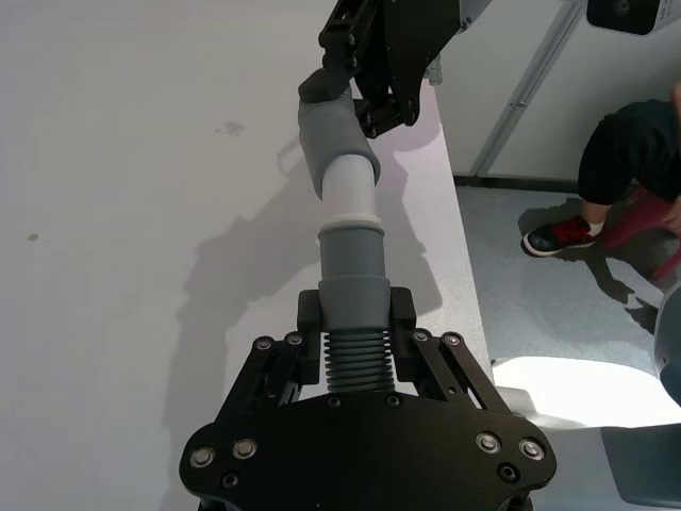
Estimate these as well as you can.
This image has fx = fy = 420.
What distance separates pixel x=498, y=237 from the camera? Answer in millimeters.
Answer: 1325 millimeters
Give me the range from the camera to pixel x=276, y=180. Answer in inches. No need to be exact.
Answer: 13 inches
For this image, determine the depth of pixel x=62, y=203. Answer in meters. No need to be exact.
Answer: 0.30 meters
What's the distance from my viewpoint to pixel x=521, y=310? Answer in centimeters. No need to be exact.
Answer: 119 centimeters
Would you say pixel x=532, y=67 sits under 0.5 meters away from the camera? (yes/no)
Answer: no
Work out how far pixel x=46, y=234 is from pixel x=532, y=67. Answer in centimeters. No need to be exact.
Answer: 116 centimeters
